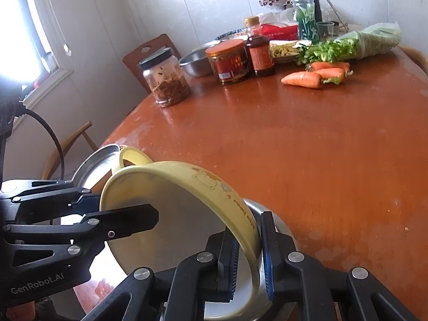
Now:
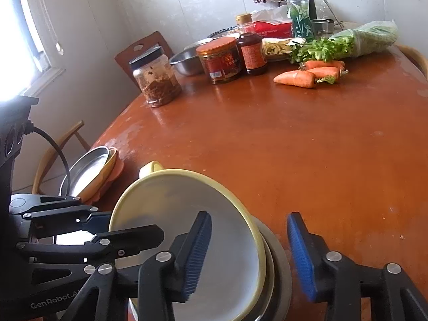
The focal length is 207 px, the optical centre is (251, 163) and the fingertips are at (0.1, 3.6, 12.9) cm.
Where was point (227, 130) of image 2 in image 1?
[236, 130]
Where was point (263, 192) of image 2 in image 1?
[272, 188]
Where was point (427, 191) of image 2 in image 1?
out of view
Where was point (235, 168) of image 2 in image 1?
[244, 165]
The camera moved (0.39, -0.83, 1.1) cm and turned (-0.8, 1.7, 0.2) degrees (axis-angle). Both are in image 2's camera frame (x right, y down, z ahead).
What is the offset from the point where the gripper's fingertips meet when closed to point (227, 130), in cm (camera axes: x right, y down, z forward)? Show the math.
Match in image 1: (236, 130)
Lens distortion: small
With the camera's turn undone = (236, 130) rotated by (0.8, -1.7, -0.2) degrees = (230, 127)
Shift in x = 230 - 227 = 3 px, too small to triangulate
Depth ≈ 33.3 cm
Right of the camera = (x - centre x) × depth / focal length = (227 - 251) × 33.3 / 207 = -3.9 cm
Down from the camera = (y - centre y) × depth / focal length = (130 - 163) × 33.3 / 207 = -5.3 cm
Offset = (right, down, depth) - fingertips = (-3.9, -5.3, 33.3) - (0.1, 3.6, 12.9) = (-4.0, -8.9, 20.4) cm
Is that point where the fingertips would close? no
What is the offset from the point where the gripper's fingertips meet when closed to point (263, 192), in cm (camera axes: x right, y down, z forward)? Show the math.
Match in image 1: (272, 188)
Lens distortion: small
With the camera's turn undone = (272, 188) rotated by (0.8, -1.7, -0.2) degrees = (266, 185)
Shift in y = 185 - 192 = -7 px, too small to triangulate
Depth ≈ 23.9 cm
Right of the camera = (x - centre x) × depth / focal length = (263 - 251) × 23.9 / 207 = 1.4 cm
Down from the camera = (y - centre y) × depth / focal length = (192 - 163) × 23.9 / 207 = 3.3 cm
Offset = (right, down, depth) - fingertips = (1.4, 3.3, 23.9) - (0.1, 3.6, 12.9) = (1.3, -0.3, 11.0) cm
Is that point where the fingertips would close? no
